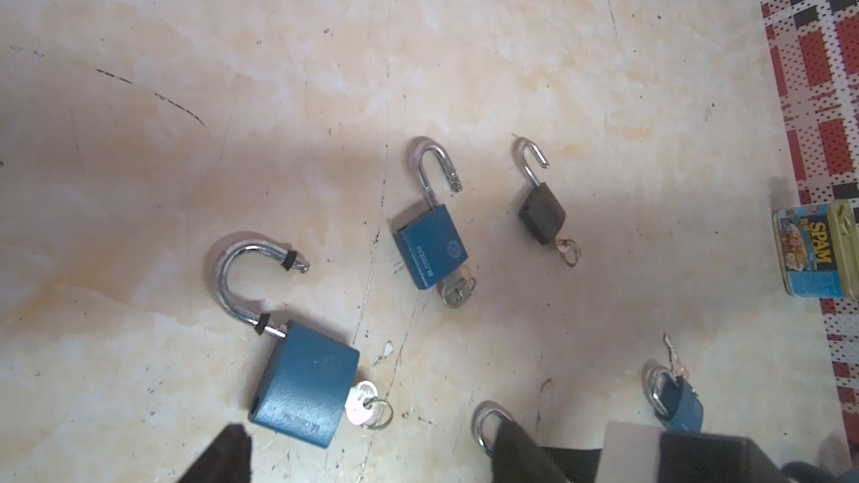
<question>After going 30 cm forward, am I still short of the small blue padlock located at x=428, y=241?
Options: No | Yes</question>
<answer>No</answer>
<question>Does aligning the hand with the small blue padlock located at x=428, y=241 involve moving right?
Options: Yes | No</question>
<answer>Yes</answer>
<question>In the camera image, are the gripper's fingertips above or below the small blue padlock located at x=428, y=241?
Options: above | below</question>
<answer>below</answer>
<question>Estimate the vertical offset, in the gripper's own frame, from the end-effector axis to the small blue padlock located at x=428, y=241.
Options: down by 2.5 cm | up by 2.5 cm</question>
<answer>down by 2.5 cm</answer>
